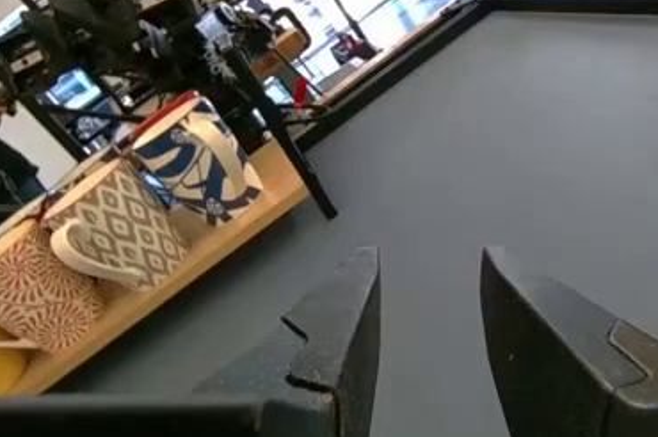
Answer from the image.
Input: Tell the distance of the fingers tips to the plain white handle at x=200, y=127. In millimeters, please.
Output: 421mm
